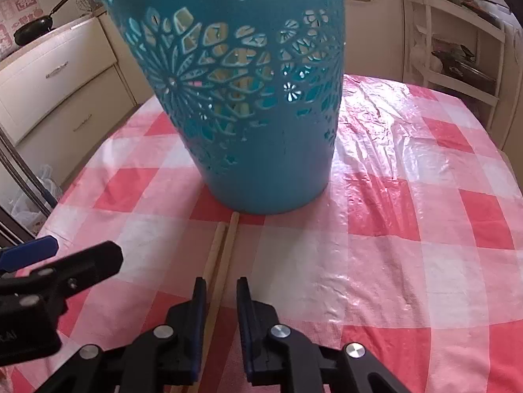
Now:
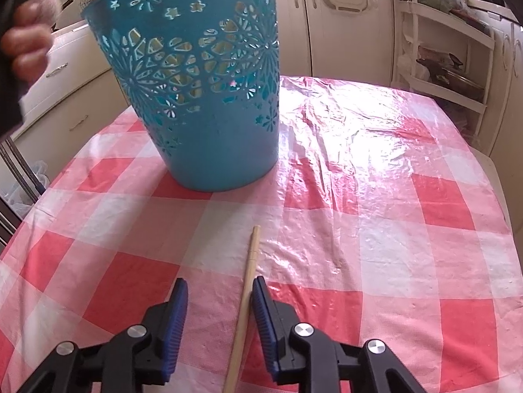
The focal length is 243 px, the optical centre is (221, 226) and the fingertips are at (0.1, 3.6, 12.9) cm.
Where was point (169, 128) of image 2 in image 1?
[223, 144]
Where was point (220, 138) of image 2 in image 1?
[285, 157]
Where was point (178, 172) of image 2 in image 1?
[223, 191]
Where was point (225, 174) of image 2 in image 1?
[282, 195]
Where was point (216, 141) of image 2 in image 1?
[280, 160]
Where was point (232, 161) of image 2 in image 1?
[293, 182]
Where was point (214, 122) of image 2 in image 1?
[282, 140]
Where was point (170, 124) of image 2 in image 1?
[224, 140]
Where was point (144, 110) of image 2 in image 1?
[188, 120]
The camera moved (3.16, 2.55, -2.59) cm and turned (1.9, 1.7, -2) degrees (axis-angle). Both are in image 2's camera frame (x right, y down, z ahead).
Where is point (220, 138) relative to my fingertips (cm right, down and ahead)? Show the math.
In image 1: (285, 157)
Lens distortion: small
With the camera's turn undone = (285, 157) rotated by (-1.9, -1.7, 2) degrees = (279, 168)
Disparity in x = 279 - 220 = 59 px
Pixels from centre = 279 - 221 = 58 px
Depth = (focal length * move right - pixels from centre * move ahead) / disparity = (243 * 3.16 - 58 * (-2.59)) / 59 = (767.88 - (-150.22)) / 59 = 918.1 / 59 = 15.6 cm
Right of the camera ≈ 0.0 cm
Down from the camera ≈ -5.9 cm
From the fingertips = (right, down, depth) - fingertips = (0.0, -5.9, 15.6) - (0.1, 3.6, 12.9) = (-0.1, -9.5, 2.7) cm
Between the fingers? no
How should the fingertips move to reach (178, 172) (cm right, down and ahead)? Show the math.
In image 1: (223, 191)
Lens distortion: small
With the camera's turn undone = (223, 191) rotated by (-1.9, -1.7, 2) degrees = (217, 199)
Disparity in x = 217 - 178 = 39 px
Pixels from centre = 217 - 221 = -4 px
Depth = (focal length * move right - pixels from centre * move ahead) / disparity = (243 * 3.16 - (-4) * (-2.59)) / 39 = (767.88 - 10.36) / 39 = 757.52 / 39 = 19.4 cm
Right of the camera = (x - centre x) * depth / focal length = (178 - 221) * 19.4 / 243 = -3.4 cm
Down from the camera = (y - centre y) * depth / focal length = (172 - 226) * 19.4 / 243 = -4.3 cm
From the fingertips = (right, down, depth) - fingertips = (-3.4, -4.3, 19.4) - (0.1, 3.6, 12.9) = (-3.5, -7.9, 6.5) cm
Between the fingers? no
